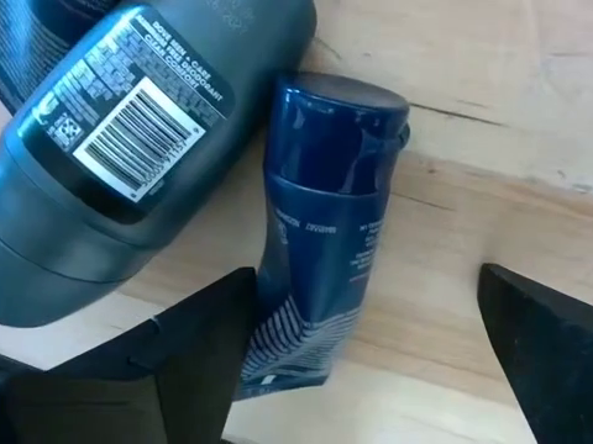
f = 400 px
sideways + vertical offset from gripper axis to the dark grey oval bottle seen at (x=117, y=147)
Give it in millimeters. No need to be exact. Count left and up as positive.
Answer: 55, 41
What's the distance from the claw tips to the dark blue tube seen at (x=320, y=234), in millimeters? No need to be exact.
Answer: 34
